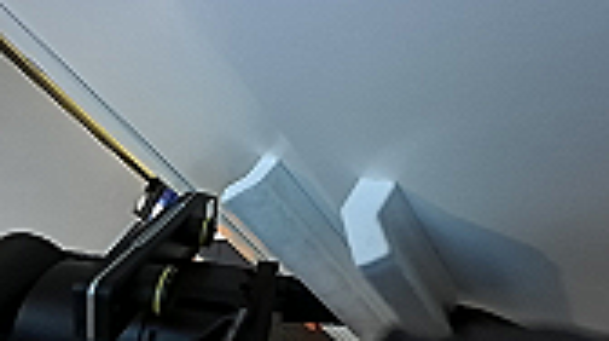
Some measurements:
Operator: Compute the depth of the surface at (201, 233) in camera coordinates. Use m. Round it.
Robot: 0.18
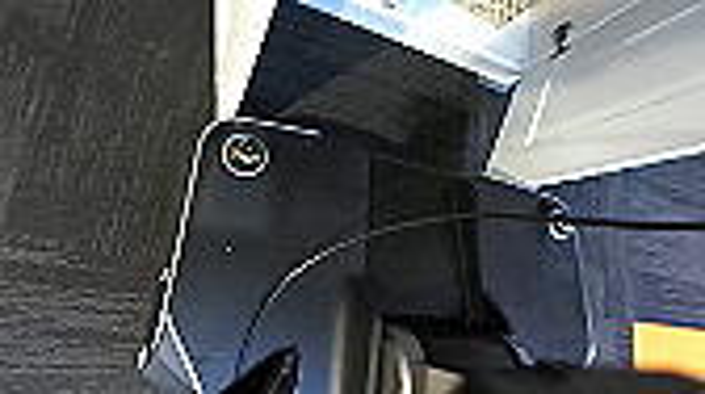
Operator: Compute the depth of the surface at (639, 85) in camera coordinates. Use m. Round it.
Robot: 0.61
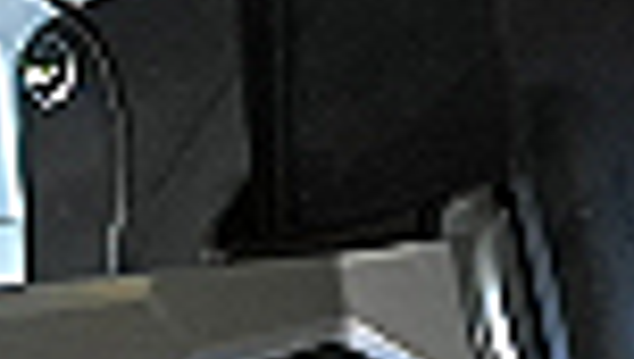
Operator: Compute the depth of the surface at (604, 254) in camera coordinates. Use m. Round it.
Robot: 0.37
